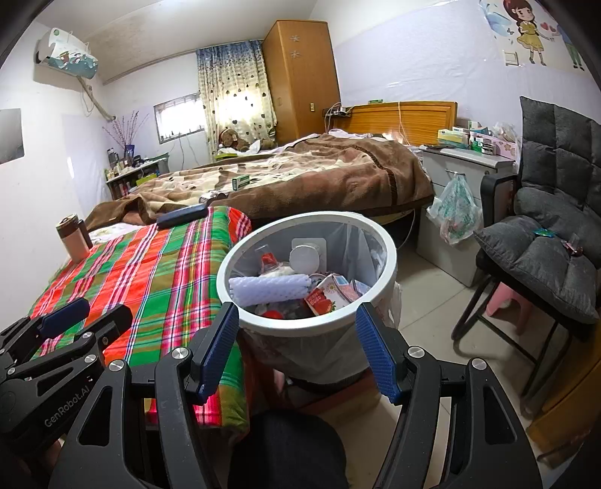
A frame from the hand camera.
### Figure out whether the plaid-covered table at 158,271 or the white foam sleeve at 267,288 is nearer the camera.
The white foam sleeve.

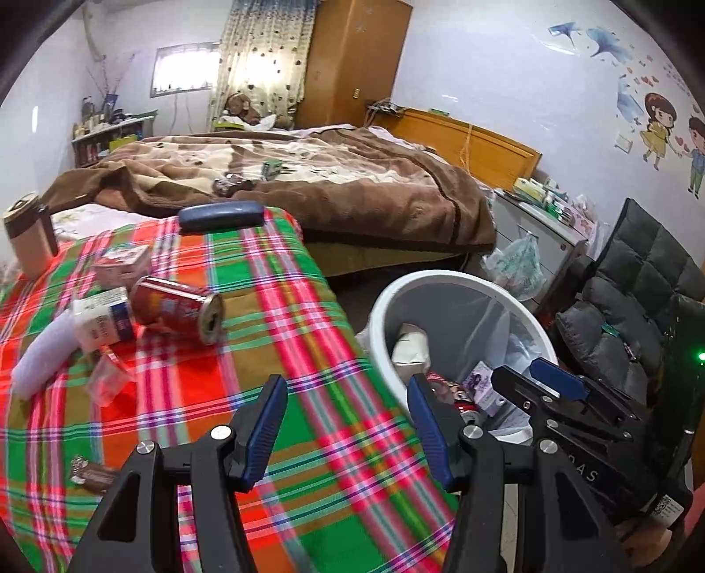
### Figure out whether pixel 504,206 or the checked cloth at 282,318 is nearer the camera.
The checked cloth at 282,318.

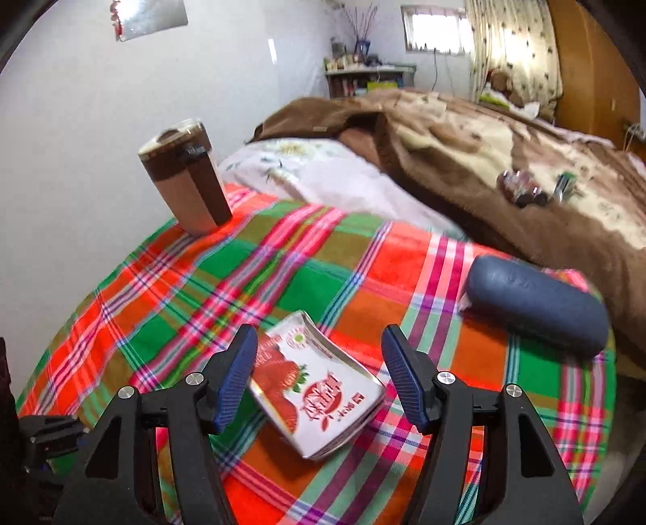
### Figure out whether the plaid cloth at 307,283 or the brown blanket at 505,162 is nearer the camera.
The plaid cloth.

